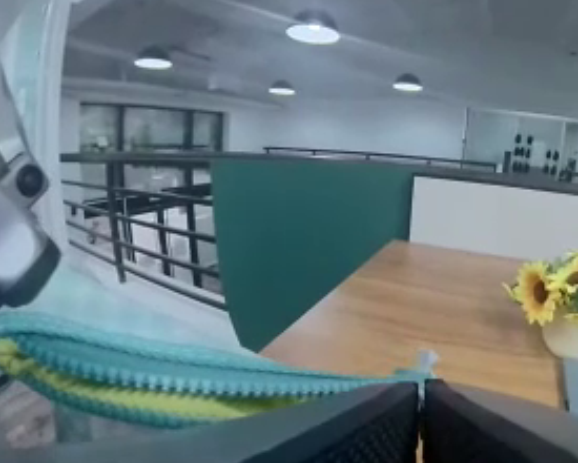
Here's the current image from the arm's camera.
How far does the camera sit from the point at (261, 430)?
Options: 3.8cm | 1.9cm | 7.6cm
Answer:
7.6cm
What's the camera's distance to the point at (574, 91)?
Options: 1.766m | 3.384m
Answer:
3.384m
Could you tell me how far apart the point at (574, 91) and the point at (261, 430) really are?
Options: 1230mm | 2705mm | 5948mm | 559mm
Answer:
5948mm
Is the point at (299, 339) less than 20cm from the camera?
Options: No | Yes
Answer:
No
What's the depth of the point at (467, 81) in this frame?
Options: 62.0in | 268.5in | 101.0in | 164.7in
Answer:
164.7in
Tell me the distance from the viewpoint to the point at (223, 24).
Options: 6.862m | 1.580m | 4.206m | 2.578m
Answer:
4.206m
